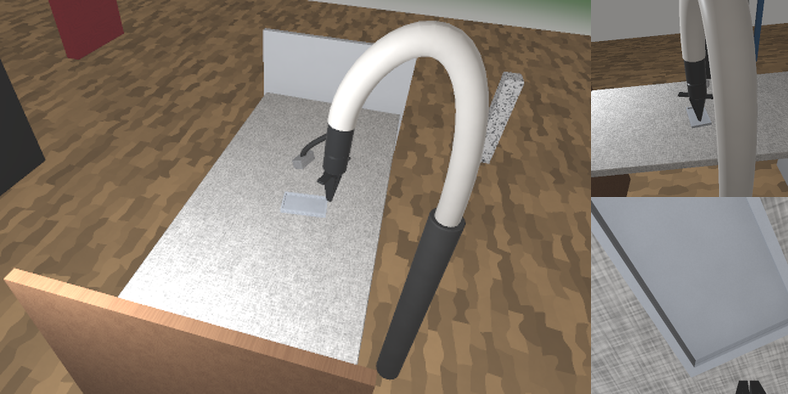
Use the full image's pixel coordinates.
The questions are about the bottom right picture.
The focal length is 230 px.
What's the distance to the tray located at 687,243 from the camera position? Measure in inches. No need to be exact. roughly 5 in
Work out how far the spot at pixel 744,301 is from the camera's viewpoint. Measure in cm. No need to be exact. roughly 12 cm
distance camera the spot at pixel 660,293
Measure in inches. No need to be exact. roughly 5 in
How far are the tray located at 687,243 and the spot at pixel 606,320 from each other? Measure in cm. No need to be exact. roughly 6 cm
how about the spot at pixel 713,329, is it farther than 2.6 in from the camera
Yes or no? yes
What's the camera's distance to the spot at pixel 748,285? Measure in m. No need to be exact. roughly 0.12 m
